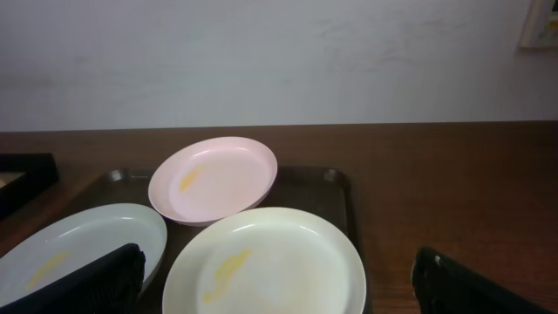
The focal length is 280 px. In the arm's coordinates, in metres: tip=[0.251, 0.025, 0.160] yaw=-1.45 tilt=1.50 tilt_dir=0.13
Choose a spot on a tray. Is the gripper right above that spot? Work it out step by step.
Tray: at (339, 185)
Where the gripper would land: below the picture
Offset right in the picture ~ 0.076 m
Offset up in the picture ~ 0.279 m
Picture right, in the arm's axes = (cos(yaw), sin(yaw)) = (cos(-1.45), sin(-1.45)) = (0.121, -0.993)
Picture up, in the arm's axes = (-sin(yaw), cos(yaw)) = (0.993, 0.121)
Move = offset right * picture right + offset up * picture up = 0.076 * (0.121, -0.993) + 0.279 * (0.993, 0.121) = (0.286, -0.042) m
Target = tip + move = (0.251, 0.025) + (0.286, -0.042) = (0.537, -0.017) m
Length of the move = sqrt(0.286**2 + (-0.042)**2) = 0.289 m
Lined up (within 0.02 m)? 0.289 >= 0.02, so no
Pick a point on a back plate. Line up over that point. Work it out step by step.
Back plate: at (214, 178)
Where the gripper would land: below the picture
Offset right in the picture ~ -0.115 m
Offset up in the picture ~ 0.307 m
Picture right, in the arm's axes = (cos(yaw), sin(yaw)) = (cos(-1.45), sin(-1.45)) = (0.121, -0.993)
Picture up, in the arm's axes = (-sin(yaw), cos(yaw)) = (0.993, 0.121)
Move = offset right * picture right + offset up * picture up = -0.115 * (0.121, -0.993) + 0.307 * (0.993, 0.121) = (0.291, 0.151) m
Target = tip + move = (0.251, 0.025) + (0.291, 0.151) = (0.542, 0.176) m
Length of the move = sqrt(0.291**2 + 0.151**2) = 0.328 m
Already lined up (within 0.02 m)? 0.328 >= 0.02, so no
